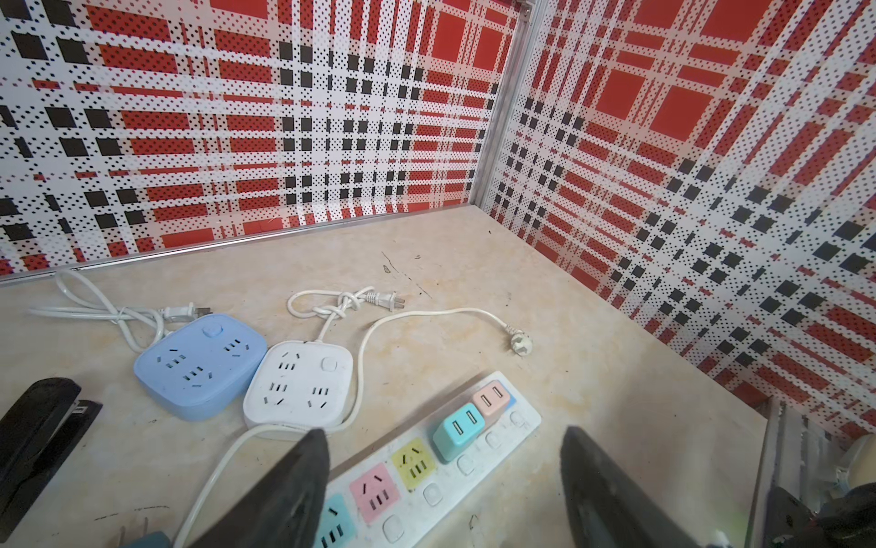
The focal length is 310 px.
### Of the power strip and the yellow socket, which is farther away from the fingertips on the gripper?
power strip

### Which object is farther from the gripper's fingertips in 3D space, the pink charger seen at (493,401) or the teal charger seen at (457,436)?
pink charger

